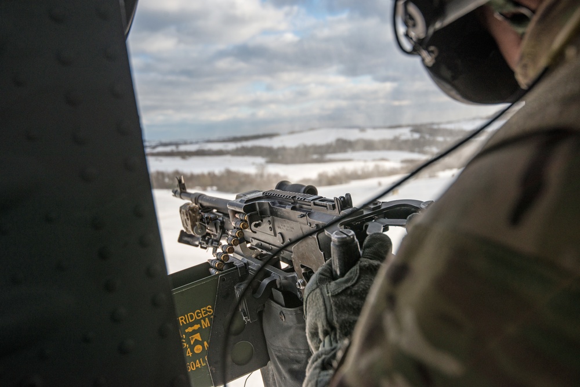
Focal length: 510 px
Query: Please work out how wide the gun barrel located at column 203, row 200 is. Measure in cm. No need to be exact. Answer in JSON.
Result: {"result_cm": 3}
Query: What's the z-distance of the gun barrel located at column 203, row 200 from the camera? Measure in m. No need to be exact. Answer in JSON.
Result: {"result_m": 1.11}
